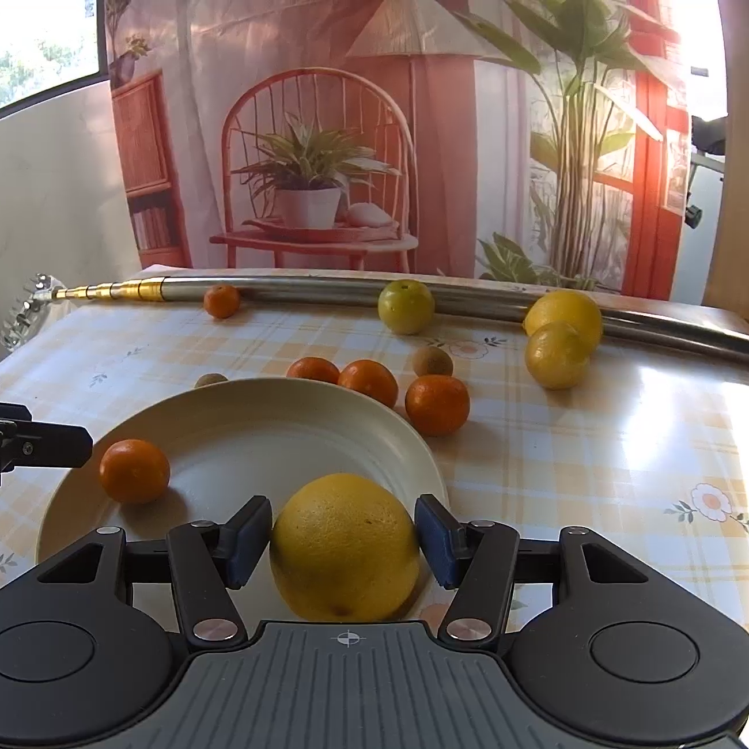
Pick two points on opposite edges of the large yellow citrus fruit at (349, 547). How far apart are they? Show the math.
Physical size ≈ 4.2 cm
Edge pixels: (269, 547), (418, 547)
Size in the image = 418 - 269 = 149 px
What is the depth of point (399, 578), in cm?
11.2
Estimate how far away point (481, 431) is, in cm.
25.3
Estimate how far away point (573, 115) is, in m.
0.511
